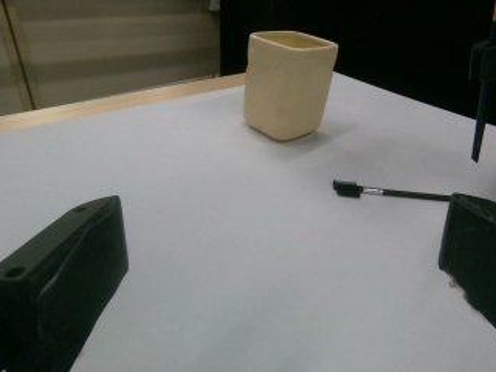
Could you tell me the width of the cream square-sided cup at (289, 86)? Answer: 10.1cm
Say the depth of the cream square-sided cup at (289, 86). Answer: 36.2cm
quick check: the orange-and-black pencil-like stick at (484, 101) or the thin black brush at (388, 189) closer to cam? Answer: the orange-and-black pencil-like stick
